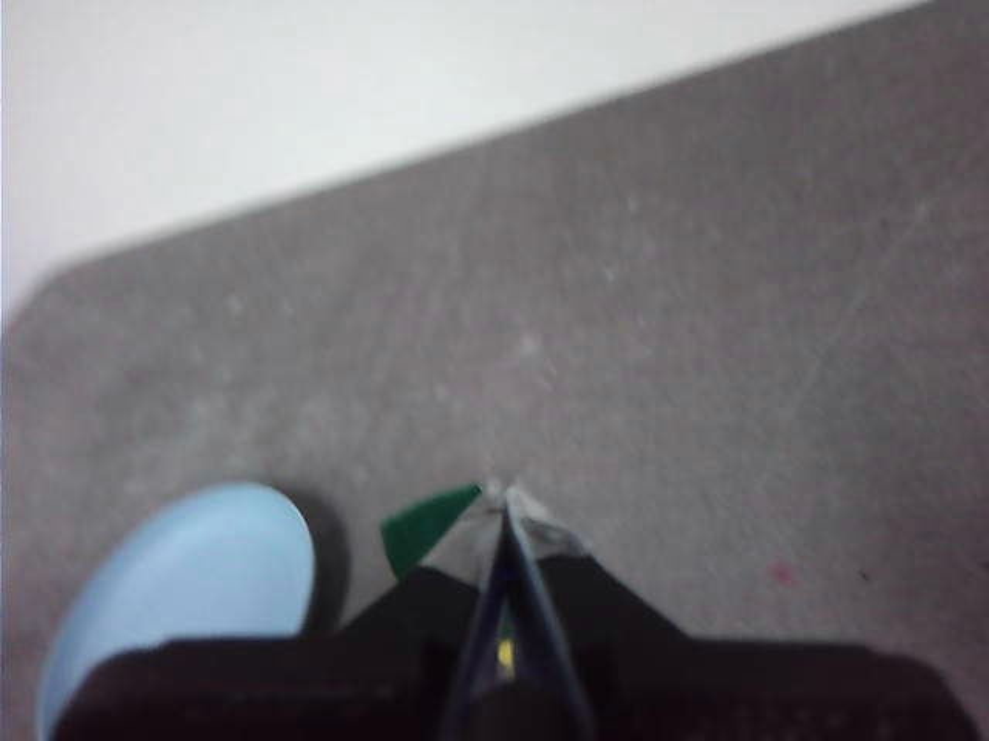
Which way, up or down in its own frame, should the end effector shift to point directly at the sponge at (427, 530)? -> down
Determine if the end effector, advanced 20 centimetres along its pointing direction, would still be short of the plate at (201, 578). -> yes
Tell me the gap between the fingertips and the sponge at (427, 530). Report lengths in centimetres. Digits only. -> 30.8
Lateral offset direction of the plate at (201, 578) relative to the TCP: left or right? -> left
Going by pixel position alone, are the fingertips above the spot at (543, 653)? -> yes
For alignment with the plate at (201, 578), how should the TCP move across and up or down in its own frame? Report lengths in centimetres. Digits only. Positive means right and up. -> -21.3, -24.3
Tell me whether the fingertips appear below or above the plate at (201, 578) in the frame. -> above
